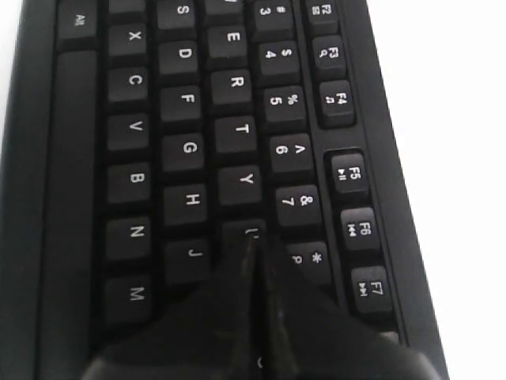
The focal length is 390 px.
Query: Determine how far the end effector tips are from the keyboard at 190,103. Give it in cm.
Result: 6.9
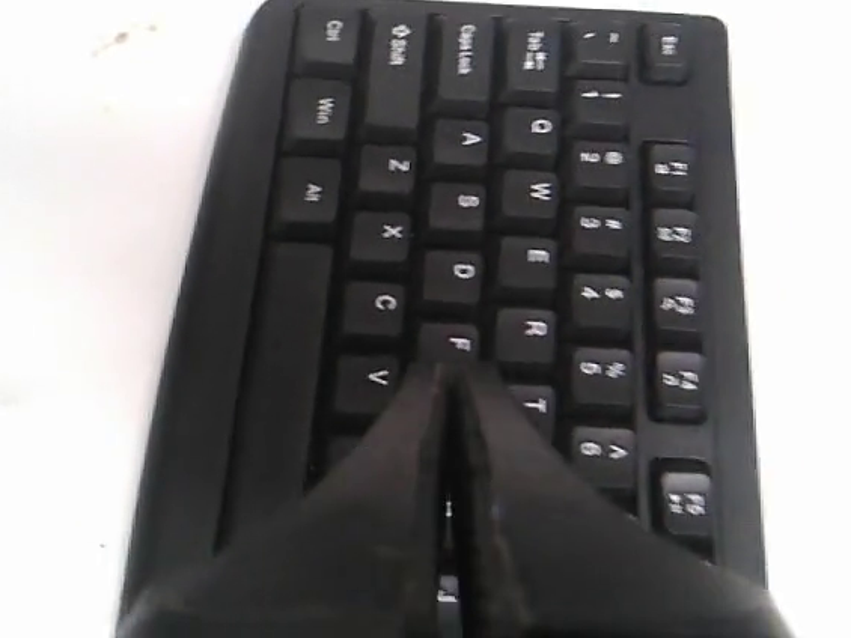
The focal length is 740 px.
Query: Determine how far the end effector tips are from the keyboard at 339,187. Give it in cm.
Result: 9.3
